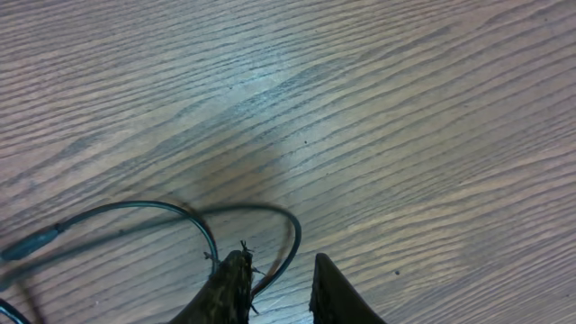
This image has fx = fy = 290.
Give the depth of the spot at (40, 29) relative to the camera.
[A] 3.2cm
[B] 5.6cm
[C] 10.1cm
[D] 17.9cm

D

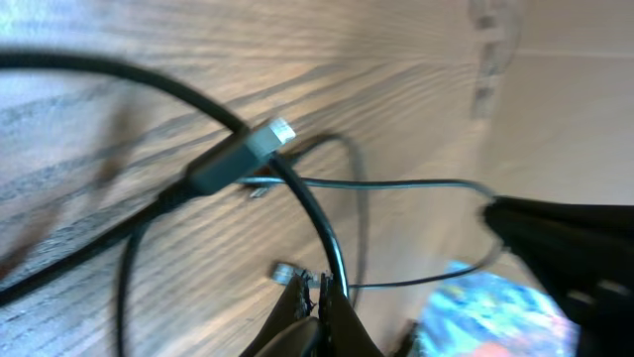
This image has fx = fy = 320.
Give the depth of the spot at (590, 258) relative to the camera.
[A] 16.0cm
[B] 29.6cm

A

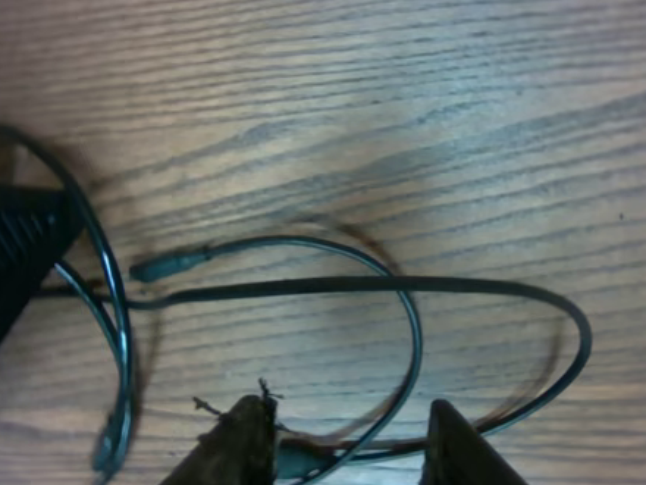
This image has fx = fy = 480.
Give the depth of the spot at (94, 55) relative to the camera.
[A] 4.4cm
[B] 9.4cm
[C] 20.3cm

C

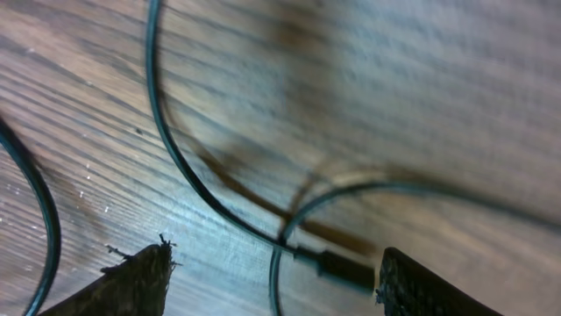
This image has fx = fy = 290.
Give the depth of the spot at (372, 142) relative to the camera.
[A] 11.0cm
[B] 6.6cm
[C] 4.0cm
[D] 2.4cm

A

